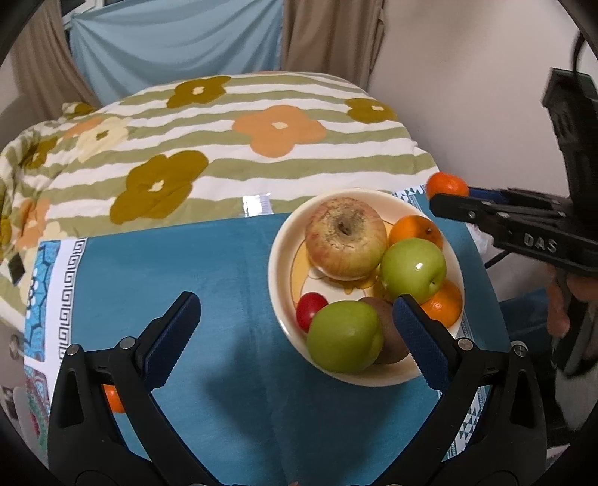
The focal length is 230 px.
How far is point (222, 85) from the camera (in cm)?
79.7
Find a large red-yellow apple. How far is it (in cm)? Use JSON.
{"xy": [345, 237], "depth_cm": 17.5}
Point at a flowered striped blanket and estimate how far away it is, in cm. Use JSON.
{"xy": [224, 123], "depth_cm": 65.7}
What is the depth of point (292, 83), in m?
0.838
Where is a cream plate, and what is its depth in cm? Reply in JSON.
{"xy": [284, 239], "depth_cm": 20.4}
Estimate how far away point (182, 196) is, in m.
0.478
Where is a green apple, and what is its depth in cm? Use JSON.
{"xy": [413, 271], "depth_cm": 14.6}
